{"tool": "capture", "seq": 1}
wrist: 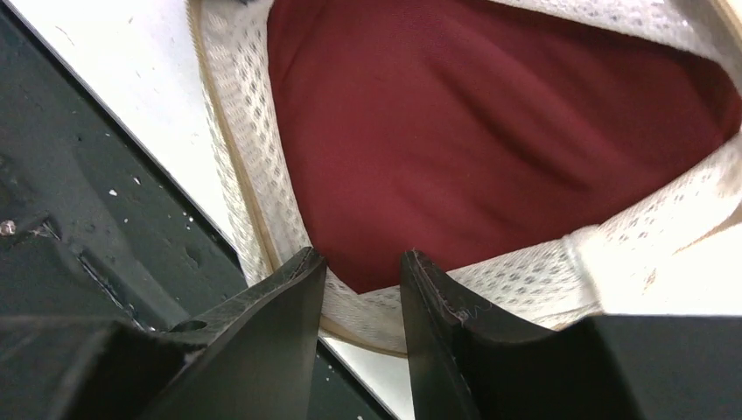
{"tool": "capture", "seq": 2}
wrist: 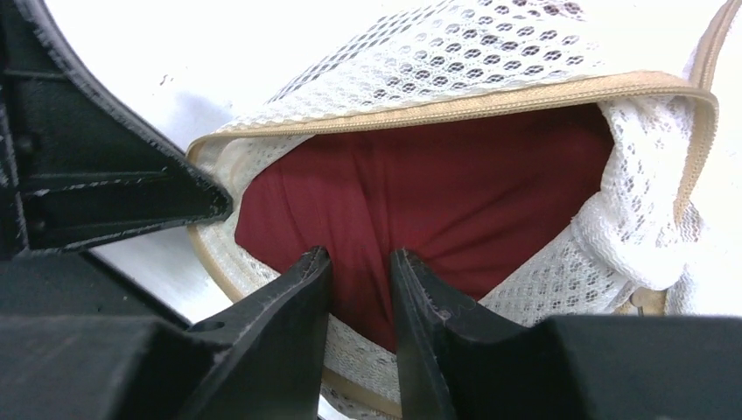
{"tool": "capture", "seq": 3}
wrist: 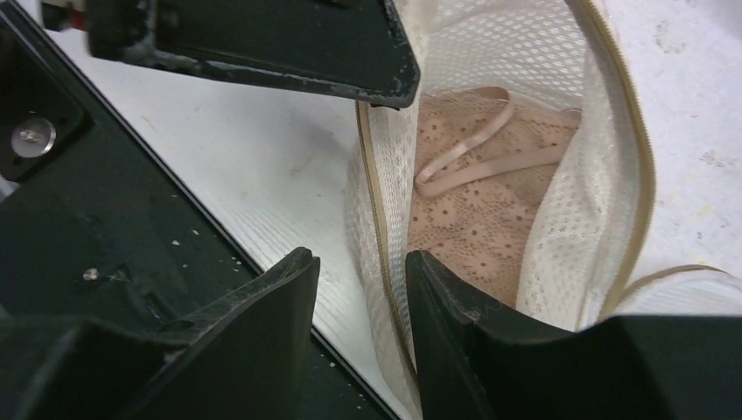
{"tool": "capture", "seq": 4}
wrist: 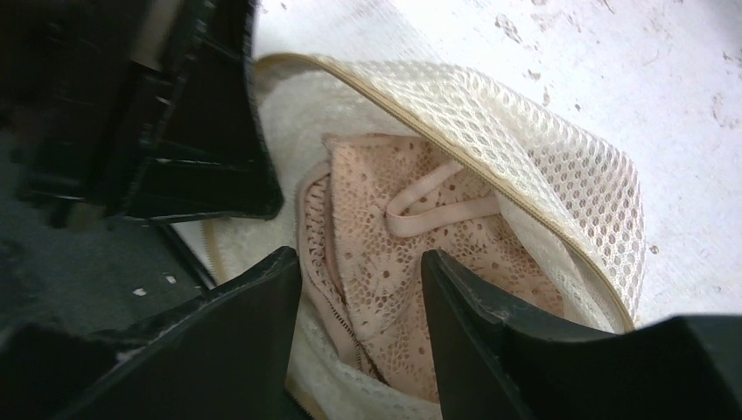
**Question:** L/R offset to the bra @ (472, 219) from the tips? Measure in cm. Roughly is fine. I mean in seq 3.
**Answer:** Best guess: 6 cm to the right.

